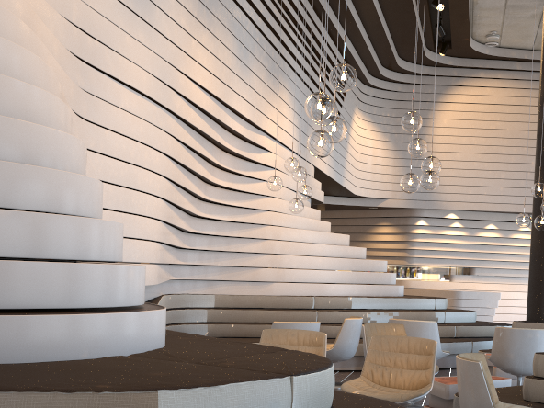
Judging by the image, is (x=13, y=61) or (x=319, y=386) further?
(x=13, y=61)

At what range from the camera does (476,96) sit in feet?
59.8

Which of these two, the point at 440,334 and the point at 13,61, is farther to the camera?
the point at 440,334

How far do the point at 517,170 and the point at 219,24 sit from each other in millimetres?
11743

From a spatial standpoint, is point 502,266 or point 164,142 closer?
point 164,142

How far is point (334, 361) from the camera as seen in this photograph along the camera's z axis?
8621 mm

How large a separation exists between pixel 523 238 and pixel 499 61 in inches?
162

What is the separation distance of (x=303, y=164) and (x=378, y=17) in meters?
3.63

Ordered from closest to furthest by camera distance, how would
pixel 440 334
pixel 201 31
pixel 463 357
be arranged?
1. pixel 463 357
2. pixel 201 31
3. pixel 440 334

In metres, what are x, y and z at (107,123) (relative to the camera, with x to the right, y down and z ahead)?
(-1.11, -0.53, 5.63)

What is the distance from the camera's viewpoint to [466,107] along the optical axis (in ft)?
59.9

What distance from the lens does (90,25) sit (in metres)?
5.39

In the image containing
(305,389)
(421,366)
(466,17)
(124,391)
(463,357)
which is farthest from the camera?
(466,17)

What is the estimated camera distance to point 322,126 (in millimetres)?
5198

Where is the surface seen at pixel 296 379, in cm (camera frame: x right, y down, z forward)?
(8, 59, 268)

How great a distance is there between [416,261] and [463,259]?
4.96 ft

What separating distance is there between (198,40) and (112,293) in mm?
4648

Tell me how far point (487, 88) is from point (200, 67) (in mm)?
12059

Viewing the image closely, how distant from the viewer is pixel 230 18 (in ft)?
27.5

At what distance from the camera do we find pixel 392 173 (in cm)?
1815

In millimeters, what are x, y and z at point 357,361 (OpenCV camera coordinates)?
(1070, 1974, 10018)

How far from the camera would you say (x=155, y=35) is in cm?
649

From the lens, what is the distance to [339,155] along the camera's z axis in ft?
50.0
